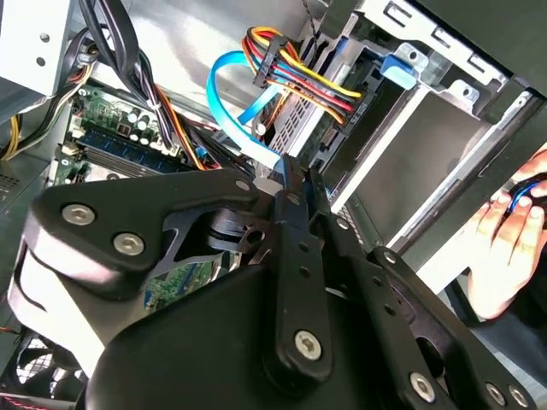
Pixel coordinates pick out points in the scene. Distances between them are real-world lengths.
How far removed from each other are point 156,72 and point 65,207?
0.849 feet

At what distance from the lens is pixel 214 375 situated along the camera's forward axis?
5.8 centimetres

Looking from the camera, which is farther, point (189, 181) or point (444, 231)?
point (444, 231)

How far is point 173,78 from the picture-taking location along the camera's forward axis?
0.980 ft

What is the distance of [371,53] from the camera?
16.5cm

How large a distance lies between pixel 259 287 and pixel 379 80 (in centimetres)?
12.8

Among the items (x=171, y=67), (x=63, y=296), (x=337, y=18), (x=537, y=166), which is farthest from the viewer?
(x=537, y=166)

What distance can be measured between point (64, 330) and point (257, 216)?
61 mm

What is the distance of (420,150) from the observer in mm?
240

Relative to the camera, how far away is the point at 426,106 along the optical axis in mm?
250

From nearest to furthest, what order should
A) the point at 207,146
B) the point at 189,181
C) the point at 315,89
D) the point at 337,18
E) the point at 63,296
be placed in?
the point at 63,296
the point at 189,181
the point at 337,18
the point at 315,89
the point at 207,146

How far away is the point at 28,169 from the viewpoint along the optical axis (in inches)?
11.98

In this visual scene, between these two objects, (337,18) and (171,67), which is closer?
(337,18)

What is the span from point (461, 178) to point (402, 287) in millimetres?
105

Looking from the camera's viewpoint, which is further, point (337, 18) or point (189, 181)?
point (337, 18)

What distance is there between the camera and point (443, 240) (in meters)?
0.198

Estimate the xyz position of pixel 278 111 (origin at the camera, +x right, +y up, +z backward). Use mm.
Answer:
(4, 67, -247)

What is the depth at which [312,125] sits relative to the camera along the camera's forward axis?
17.9 centimetres

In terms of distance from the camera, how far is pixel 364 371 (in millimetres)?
72

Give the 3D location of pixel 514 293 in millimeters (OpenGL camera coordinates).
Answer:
(301, -113, -417)

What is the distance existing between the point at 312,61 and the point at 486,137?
4.49 inches

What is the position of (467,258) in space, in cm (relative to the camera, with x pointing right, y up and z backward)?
(26.2, -7.4, -44.9)

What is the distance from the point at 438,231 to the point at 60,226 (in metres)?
0.188
